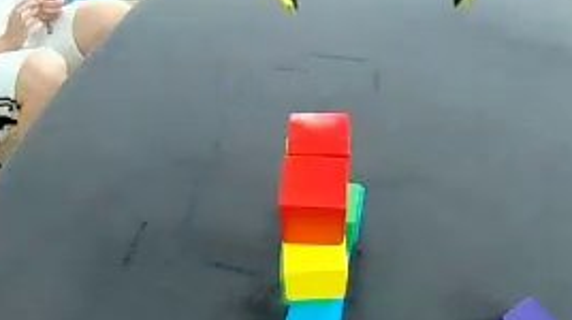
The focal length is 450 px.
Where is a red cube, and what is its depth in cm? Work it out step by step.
Pixel: (312, 195)
Endpoints: (311, 241), (315, 156)
Size in the image = sqrt((315 - 311)^2 + (241 - 156)^2) = 85 px
Real size ≈ 4.0 cm
Depth = focal length * real size / size in the image = 450 * 4.0 / 85 = 21.2 cm
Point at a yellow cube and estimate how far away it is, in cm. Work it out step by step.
Pixel: (312, 267)
Endpoints: (282, 272), (346, 272)
Size in the image = 346 - 282 = 64 px
Real size ≈ 3.1 cm
Depth = focal length * real size / size in the image = 450 * 3.1 / 64 = 21.8 cm
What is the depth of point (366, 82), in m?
0.442
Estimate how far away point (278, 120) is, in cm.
40.3
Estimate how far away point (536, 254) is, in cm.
32.4
